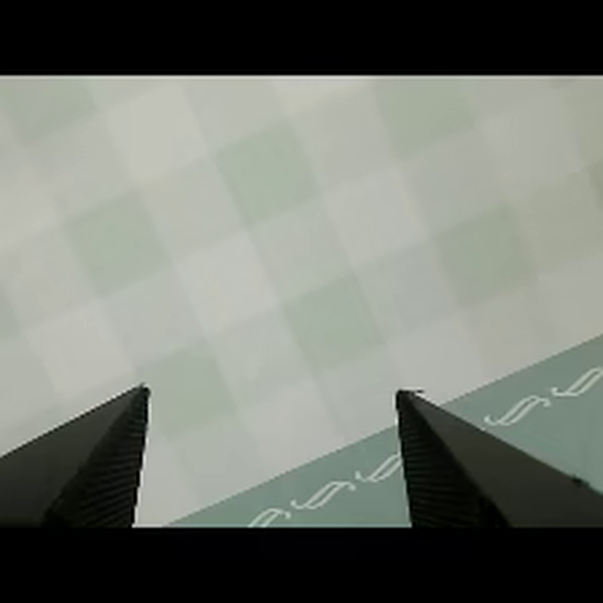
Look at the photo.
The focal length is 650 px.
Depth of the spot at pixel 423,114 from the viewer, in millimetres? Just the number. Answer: 295
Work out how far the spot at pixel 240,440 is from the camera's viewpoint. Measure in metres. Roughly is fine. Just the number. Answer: 0.32
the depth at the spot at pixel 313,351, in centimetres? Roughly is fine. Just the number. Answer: 31
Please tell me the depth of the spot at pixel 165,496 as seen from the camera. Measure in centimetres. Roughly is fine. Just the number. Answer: 32
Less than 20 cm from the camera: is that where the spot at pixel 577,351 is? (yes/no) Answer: No
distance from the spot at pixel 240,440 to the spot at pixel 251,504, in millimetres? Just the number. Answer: 34
